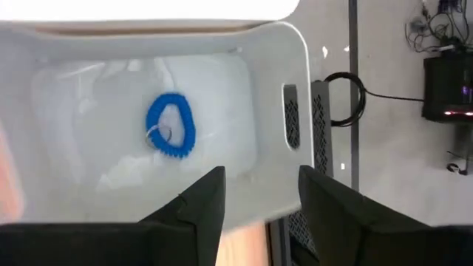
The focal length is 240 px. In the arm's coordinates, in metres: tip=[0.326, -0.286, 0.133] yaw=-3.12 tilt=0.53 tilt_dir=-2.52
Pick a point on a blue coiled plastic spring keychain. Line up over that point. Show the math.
Blue coiled plastic spring keychain: pixel (178, 151)
Going straight down, the gripper lands at: (192, 146)
Gap right in the image ≈ -0.013 m
Gap up in the image ≈ -0.004 m
Image right, in the arm's axes = (cos(yaw), sin(yaw)) = (cos(-3.12), sin(-3.12)) = (-1.000, -0.022)
Image up, in the arm's axes = (-sin(yaw), cos(yaw)) = (0.022, -1.000)
Move = gap right × image right + gap up × image up = -0.013 × (-1.000, -0.022) + (-0.004) × (0.022, -1.000) = (0.013, 0.004) m
Target = tip + move = (0.326, -0.286) + (0.013, 0.004) = (0.339, -0.282) m
Distance to move = √(0.013² + 0.004²) = 0.014 m
Lined up before moving (within 0.02 m)? 0.014 < 0.02, so yes
